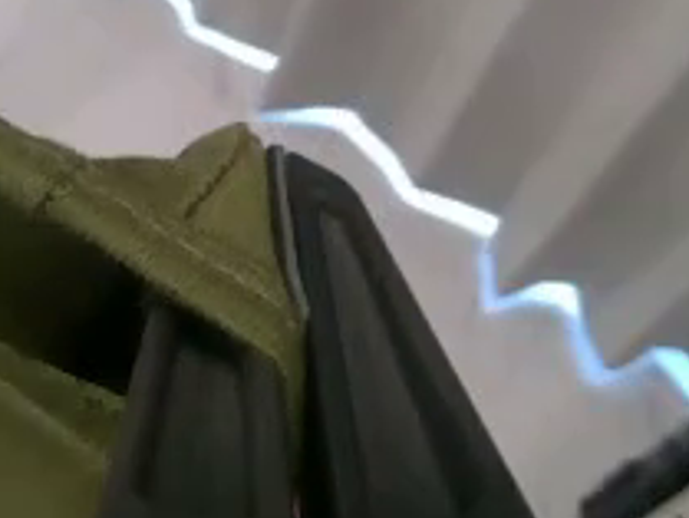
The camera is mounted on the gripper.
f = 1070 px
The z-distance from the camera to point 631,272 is 1.5 m.
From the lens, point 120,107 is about 1.5 m away.
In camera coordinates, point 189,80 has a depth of 1.6 m.
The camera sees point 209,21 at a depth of 1.6 m.
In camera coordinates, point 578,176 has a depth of 1.4 m.
